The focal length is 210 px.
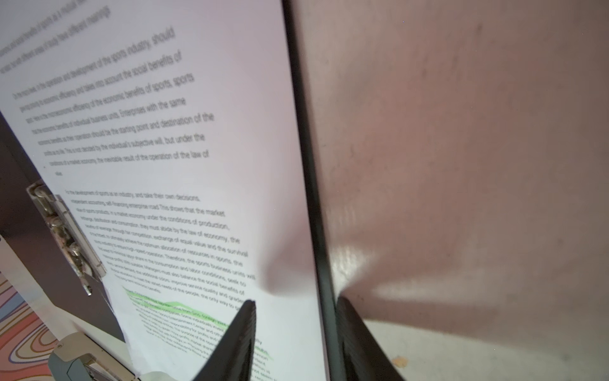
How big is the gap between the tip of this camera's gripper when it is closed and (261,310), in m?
0.029

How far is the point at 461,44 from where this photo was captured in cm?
4.8

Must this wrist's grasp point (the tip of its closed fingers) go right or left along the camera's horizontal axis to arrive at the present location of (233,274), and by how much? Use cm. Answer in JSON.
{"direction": "left", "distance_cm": 3.0}

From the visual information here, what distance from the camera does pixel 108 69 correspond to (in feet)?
0.287

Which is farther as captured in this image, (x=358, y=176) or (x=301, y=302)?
(x=301, y=302)

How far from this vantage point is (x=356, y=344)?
0.219 ft

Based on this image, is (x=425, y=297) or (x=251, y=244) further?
(x=251, y=244)

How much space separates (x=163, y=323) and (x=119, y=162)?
0.136 metres

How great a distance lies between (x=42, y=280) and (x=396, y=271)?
1.662 ft

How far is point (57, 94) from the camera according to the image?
10.8cm

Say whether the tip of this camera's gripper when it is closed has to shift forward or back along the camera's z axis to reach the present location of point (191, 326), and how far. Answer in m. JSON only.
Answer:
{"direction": "forward", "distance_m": 0.063}

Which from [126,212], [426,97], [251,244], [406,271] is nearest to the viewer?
[426,97]

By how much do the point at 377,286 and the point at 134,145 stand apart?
0.395 feet

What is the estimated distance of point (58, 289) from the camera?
0.311m

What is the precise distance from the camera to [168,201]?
106 millimetres

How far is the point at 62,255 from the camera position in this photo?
0.231 meters

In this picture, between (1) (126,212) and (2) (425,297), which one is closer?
(2) (425,297)

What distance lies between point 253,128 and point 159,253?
0.106m

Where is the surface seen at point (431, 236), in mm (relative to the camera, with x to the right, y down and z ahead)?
(44, 14, 67)

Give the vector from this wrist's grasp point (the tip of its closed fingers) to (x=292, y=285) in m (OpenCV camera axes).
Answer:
(0.001, -0.009, 0.005)

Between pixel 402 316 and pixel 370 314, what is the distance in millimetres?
12

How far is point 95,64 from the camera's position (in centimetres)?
8.9

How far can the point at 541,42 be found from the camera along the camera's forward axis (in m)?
0.043

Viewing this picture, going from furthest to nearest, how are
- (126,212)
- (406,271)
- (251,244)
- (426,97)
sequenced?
(126,212)
(251,244)
(406,271)
(426,97)

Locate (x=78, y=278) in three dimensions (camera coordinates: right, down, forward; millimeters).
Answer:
(-244, 94, 243)

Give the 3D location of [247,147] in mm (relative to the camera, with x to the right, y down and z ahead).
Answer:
(-16, -14, 78)
